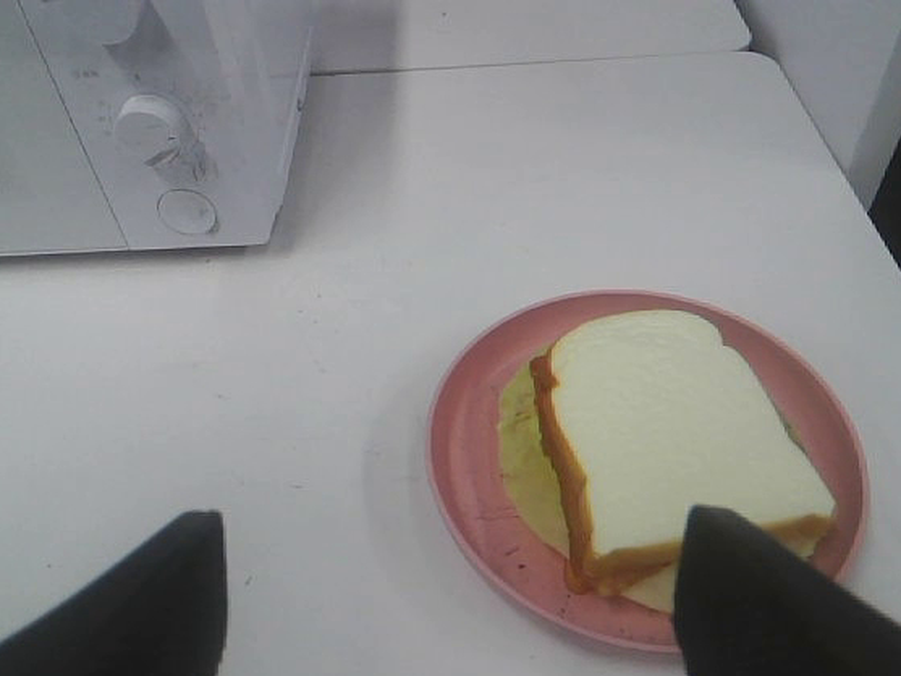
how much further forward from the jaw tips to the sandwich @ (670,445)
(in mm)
225 mm.
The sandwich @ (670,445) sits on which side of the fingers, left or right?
Right.
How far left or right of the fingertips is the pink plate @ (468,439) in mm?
Right by 15 mm.
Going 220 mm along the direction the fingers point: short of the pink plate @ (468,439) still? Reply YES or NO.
YES.
